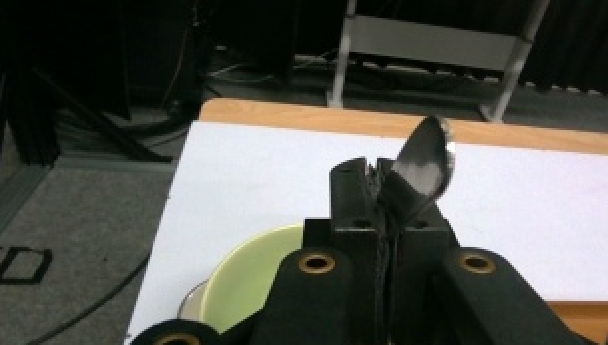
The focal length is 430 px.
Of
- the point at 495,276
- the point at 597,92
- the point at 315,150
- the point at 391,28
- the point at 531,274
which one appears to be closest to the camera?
the point at 495,276

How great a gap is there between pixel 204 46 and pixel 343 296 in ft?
5.736

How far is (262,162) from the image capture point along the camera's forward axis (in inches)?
15.80

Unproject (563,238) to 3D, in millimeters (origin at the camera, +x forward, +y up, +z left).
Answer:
(361, -57, -226)

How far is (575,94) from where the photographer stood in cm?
235.5

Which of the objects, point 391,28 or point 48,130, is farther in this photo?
point 391,28

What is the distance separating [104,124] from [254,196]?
106.9cm

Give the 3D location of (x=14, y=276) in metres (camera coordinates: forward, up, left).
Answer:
(0.996, -0.232, 0.643)

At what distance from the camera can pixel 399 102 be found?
195.1 centimetres

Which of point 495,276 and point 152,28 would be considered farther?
point 152,28

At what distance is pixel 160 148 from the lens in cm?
143.3

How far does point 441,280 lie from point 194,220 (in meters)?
0.279

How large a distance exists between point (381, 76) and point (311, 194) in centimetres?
189.8

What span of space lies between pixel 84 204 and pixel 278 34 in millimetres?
886

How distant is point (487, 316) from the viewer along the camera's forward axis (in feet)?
0.193

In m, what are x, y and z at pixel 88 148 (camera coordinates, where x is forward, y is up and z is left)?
(1.366, 0.073, 0.656)

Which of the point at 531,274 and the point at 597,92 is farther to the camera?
the point at 597,92

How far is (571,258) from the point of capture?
0.342 m

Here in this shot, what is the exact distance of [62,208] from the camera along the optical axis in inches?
46.56

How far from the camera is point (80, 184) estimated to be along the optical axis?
126.8cm

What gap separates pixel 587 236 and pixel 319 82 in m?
1.722

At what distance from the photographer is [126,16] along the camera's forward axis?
134.9cm

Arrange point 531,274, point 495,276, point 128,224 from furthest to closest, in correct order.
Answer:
point 128,224 > point 531,274 > point 495,276
